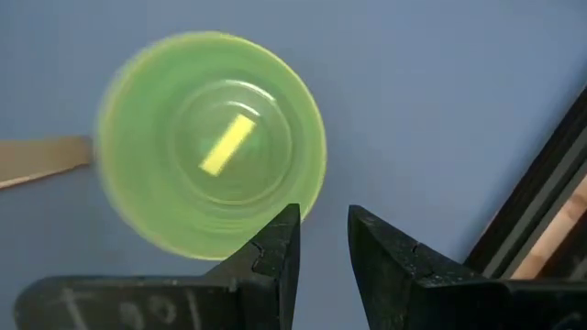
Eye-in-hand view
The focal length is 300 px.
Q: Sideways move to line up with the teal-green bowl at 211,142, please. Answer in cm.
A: left 6 centimetres
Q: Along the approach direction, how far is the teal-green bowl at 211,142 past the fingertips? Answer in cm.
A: 8 centimetres
